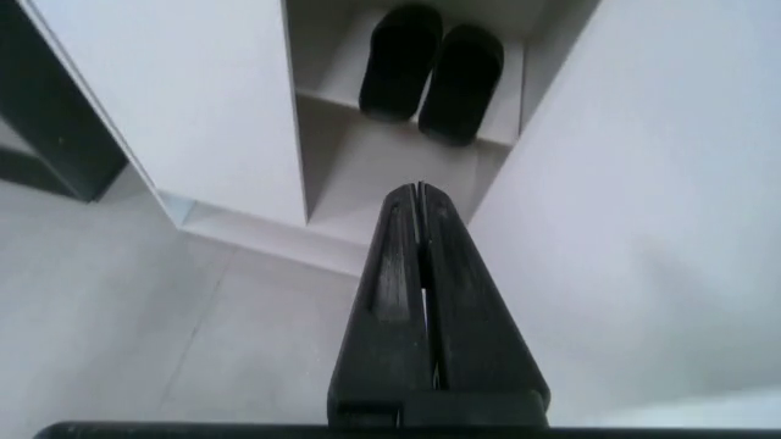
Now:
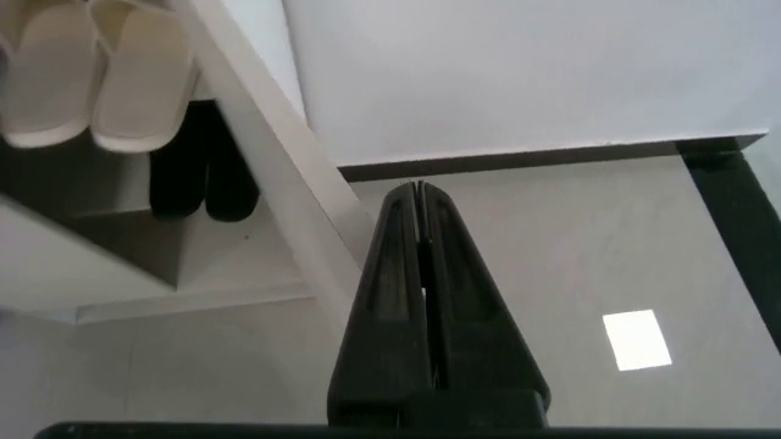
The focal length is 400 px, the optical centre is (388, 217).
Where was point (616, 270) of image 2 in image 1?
out of view
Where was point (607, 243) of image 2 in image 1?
out of view
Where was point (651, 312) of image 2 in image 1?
out of view
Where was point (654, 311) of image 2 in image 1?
out of view
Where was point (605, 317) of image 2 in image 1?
out of view
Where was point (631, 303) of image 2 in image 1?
out of view
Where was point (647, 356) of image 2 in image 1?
out of view
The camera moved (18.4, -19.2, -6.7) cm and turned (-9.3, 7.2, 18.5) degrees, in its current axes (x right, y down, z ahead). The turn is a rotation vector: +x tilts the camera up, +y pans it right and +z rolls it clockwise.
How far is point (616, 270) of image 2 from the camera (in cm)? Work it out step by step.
Match in image 1: out of view, so can't triangulate
Estimated depth ≈ 90.4 cm
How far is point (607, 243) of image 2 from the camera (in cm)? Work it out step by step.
Match in image 1: out of view, so can't triangulate
Estimated depth ≈ 92.8 cm
